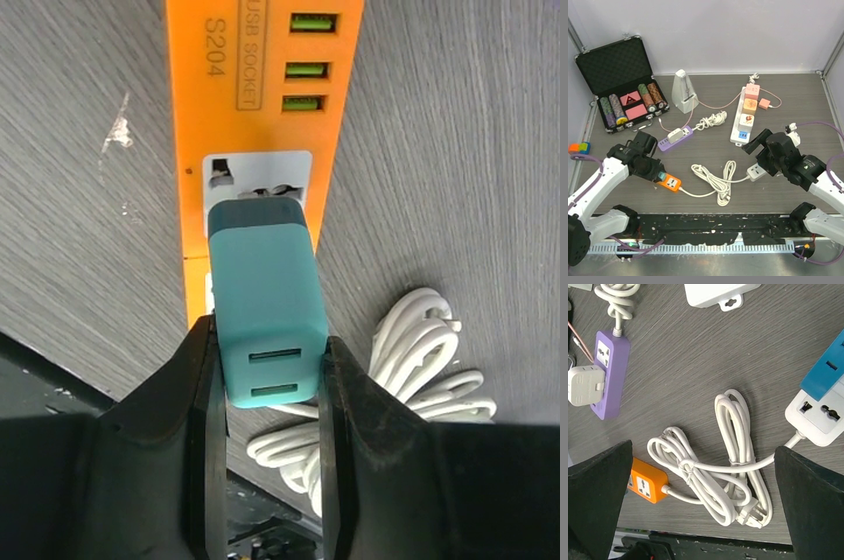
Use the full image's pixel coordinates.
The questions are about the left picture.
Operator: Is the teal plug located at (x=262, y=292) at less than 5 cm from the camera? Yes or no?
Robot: no
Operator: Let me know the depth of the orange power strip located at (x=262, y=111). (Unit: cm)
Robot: Looks like 13.7 cm.
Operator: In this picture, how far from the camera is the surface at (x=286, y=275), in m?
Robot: Estimated at 0.122 m.
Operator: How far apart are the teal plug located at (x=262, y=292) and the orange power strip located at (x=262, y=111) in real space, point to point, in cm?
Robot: My estimate is 5.2 cm.
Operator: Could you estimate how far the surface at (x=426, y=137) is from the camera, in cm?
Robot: Around 20.1 cm.
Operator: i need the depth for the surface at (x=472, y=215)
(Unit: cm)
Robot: Depth: 24.2 cm.
